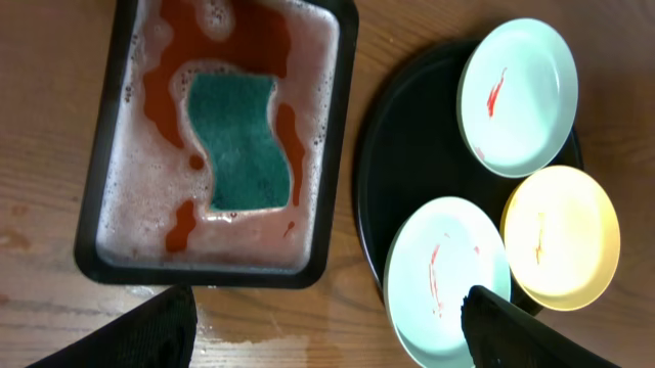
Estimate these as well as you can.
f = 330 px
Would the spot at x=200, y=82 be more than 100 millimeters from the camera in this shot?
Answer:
yep
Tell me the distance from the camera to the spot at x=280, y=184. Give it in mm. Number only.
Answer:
304
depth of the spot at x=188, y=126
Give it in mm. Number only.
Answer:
280
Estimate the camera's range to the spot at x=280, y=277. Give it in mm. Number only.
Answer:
309
